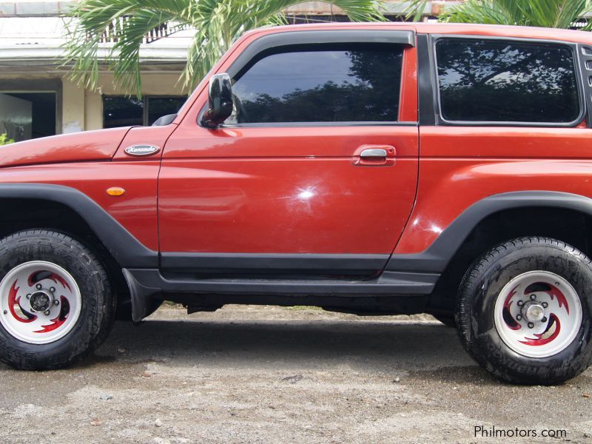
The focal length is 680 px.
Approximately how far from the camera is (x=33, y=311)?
3822 mm

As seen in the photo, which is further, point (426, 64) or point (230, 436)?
point (426, 64)

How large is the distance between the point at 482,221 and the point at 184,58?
23.2ft

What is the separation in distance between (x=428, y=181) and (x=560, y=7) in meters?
3.70

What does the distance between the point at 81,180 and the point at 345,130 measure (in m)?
1.47

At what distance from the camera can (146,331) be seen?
4.95 metres

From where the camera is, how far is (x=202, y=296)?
3842 millimetres

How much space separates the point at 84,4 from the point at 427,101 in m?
4.40

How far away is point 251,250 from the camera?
3689 millimetres

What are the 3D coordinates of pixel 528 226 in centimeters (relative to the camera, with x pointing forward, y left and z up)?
(378, -129, -2)

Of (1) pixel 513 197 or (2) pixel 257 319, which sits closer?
(1) pixel 513 197

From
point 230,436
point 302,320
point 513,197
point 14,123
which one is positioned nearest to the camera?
point 230,436

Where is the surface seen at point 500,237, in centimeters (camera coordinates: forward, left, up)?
(382, -115, -9)

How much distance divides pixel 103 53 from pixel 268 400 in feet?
25.8

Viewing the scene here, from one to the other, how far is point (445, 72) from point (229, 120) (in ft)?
4.03

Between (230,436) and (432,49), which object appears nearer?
(230,436)

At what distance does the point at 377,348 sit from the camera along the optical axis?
14.8 ft

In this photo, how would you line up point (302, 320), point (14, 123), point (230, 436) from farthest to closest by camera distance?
point (14, 123)
point (302, 320)
point (230, 436)

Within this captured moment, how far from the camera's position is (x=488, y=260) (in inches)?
142

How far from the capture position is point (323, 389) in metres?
3.47

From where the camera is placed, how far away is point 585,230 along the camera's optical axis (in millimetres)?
3789

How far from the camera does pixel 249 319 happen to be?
18.7 ft

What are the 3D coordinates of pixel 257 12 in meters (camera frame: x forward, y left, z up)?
(6.58, 0.38, 2.03)
